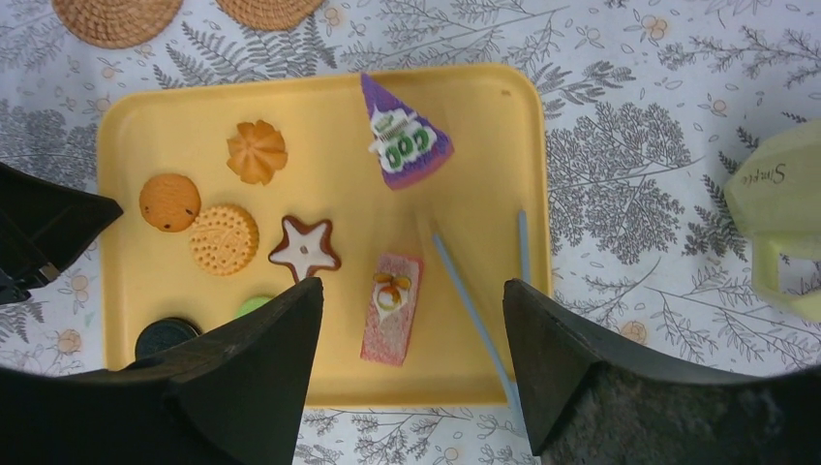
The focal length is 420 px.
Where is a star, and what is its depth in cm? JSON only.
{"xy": [303, 252], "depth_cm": 28.7}
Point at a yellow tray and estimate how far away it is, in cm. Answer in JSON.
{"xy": [167, 128], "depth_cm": 29.9}
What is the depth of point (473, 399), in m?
0.278
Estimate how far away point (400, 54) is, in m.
0.288
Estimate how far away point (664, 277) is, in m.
0.273
